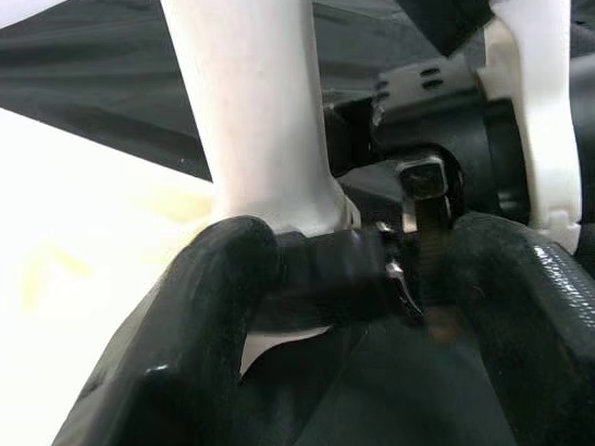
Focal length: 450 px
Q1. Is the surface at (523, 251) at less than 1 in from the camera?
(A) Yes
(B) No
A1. (B)

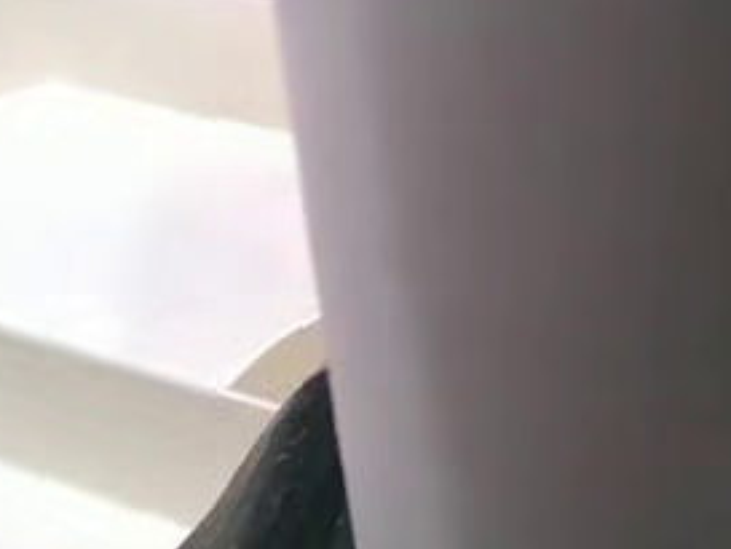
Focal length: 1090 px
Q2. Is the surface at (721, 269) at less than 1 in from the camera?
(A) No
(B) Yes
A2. (A)

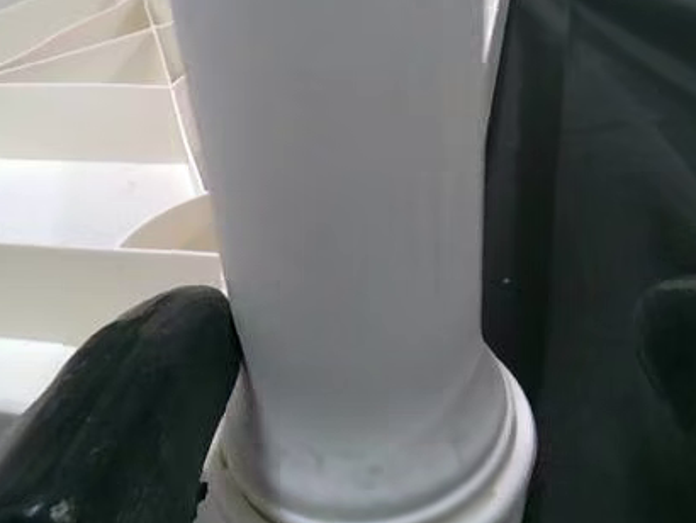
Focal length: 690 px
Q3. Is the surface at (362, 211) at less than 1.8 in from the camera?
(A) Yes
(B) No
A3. (B)

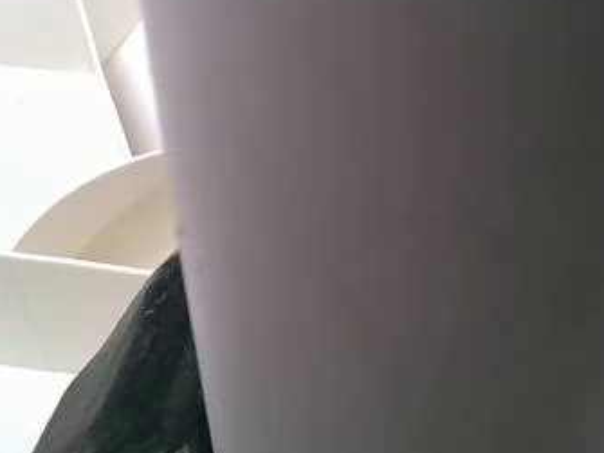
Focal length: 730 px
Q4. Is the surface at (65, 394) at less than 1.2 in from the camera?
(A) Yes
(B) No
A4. (B)

